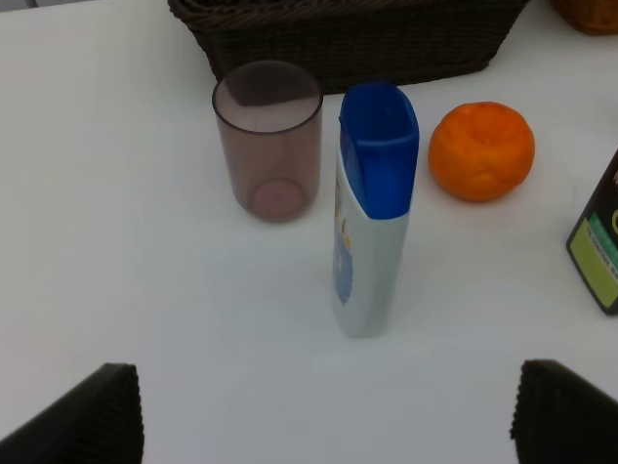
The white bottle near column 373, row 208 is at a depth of 27.1 cm.
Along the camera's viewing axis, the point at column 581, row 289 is 40.5 cm out.
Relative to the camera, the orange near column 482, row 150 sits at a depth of 41.0 cm.
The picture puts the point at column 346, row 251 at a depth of 31.8 cm.
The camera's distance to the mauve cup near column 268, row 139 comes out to 35.6 cm.
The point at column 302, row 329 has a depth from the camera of 38.8 cm.
